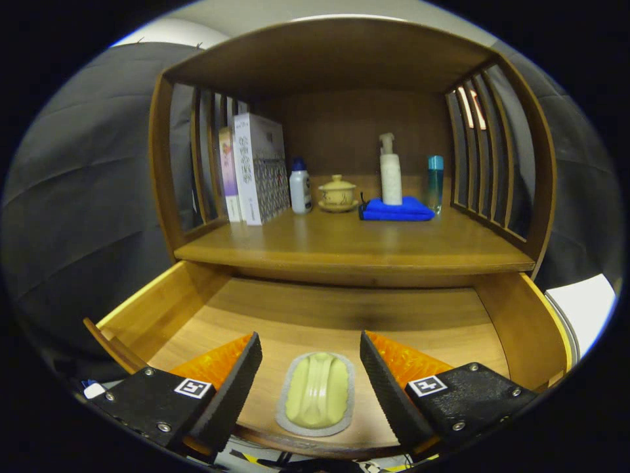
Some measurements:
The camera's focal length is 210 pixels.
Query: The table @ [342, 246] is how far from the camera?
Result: 28 centimetres or so.
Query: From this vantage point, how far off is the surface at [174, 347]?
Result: Its depth is about 22 centimetres.
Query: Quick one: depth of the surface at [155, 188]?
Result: About 25 centimetres from the camera.
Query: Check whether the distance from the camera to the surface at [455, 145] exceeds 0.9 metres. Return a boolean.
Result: False
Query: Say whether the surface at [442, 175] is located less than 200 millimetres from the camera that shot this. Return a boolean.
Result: False
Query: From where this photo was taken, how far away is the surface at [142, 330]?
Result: The camera is 19 centimetres from the surface at [142, 330].
